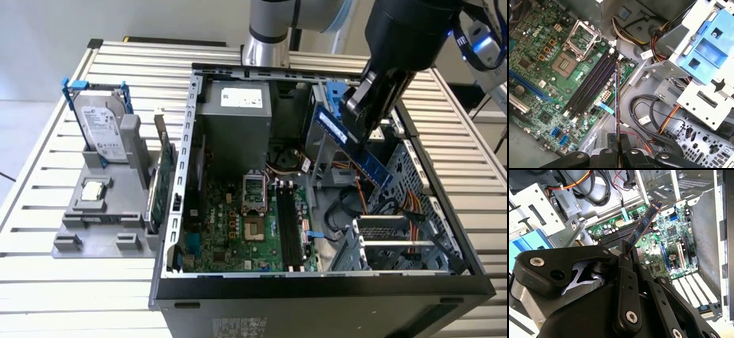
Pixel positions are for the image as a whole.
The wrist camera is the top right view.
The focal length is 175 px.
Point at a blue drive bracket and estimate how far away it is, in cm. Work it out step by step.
Location: (712, 48)
Edges: (696, 34), (726, 57)
Apparent size = √((726 − 696)² + (57 − 34)²) = 38 px
Actual size ≈ 4.4 cm
Distance from the camera = focal length × actual size / apparent size = 175 × 4.4 / 38 = 20.3 cm
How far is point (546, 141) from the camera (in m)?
0.353
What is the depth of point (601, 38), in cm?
35.1
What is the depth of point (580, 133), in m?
0.358
